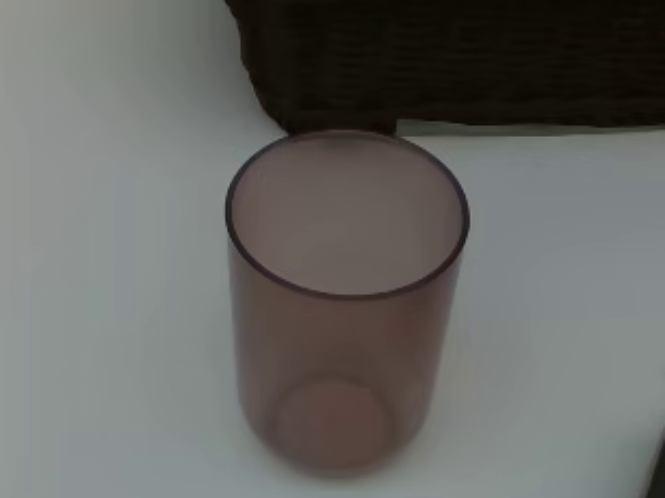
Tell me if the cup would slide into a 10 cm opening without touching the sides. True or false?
True.

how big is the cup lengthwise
10.8 cm.

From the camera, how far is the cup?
35.4 cm.

